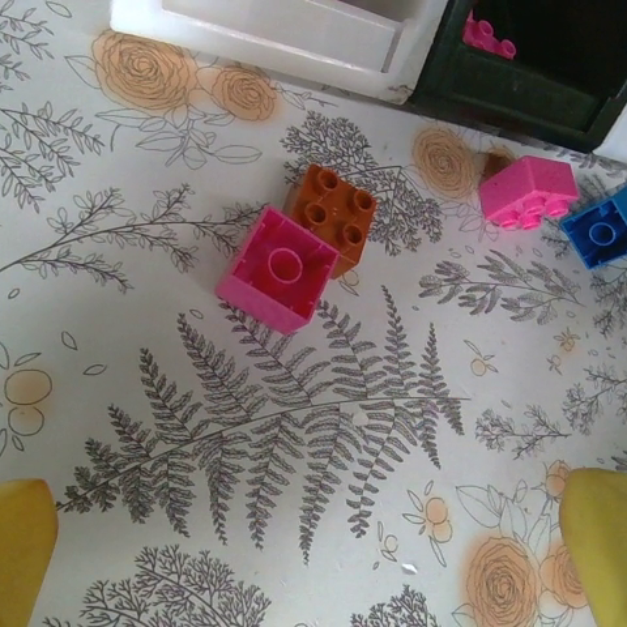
**Question:** To extend this photo's scene beyond the magenta brick at (534, 188), continuing away from the gripper, should I add canvas on the left or right edge?
**Answer:** right

**Question:** Suppose the magenta brick at (534, 188) slid a tiny bit right within the picture. Would its on-screen distance from the pink brick at (276, 277) grow?
**Answer:** yes

